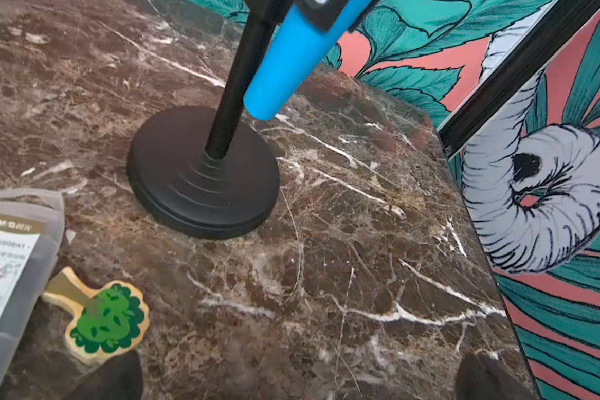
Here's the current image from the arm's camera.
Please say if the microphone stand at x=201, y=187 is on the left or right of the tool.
left

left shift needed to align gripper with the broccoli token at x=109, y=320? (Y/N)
Y

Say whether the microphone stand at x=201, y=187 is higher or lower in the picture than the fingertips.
higher

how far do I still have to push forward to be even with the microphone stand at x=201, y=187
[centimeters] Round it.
14cm

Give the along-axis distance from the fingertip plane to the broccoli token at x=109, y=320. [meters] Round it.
0.06m

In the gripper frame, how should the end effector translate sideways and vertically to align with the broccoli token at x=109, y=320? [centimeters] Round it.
10cm to the left, 5cm down

